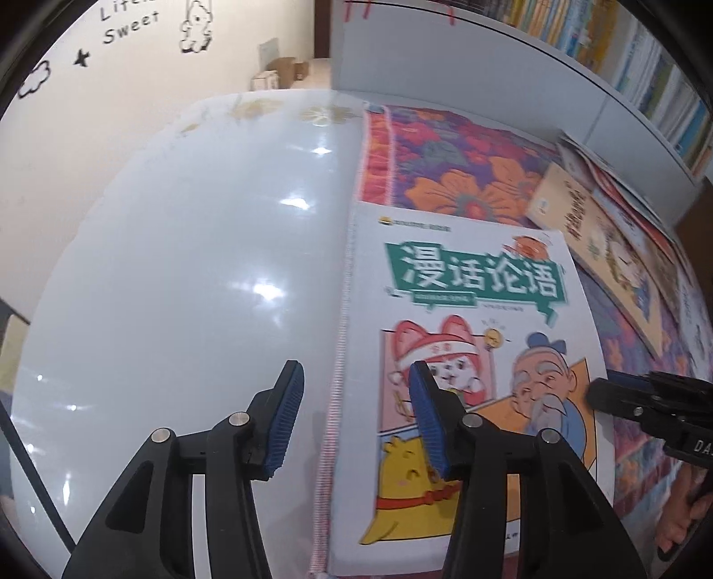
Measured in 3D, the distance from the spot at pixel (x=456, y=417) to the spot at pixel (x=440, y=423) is 0.006 meters.
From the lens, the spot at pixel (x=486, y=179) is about 0.231 meters away.
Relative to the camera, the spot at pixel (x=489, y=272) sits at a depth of 0.161 meters.
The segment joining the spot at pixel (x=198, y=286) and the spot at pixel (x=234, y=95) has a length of 0.434 meters.
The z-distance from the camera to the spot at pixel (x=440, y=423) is 0.078 meters.
